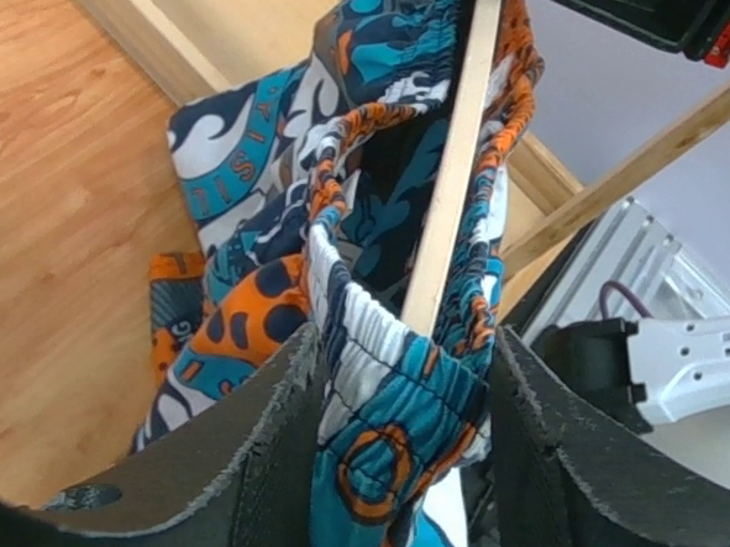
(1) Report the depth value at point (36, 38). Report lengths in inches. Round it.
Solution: The depth is 25 inches.
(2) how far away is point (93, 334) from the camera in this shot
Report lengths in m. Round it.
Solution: The camera is 0.56 meters from point (93, 334).
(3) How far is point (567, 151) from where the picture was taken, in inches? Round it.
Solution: Somewhere near 33 inches.
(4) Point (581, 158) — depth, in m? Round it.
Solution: About 0.83 meters from the camera.
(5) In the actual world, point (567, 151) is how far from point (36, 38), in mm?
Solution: 516 millimeters or so.
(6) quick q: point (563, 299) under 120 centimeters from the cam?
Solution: Yes.
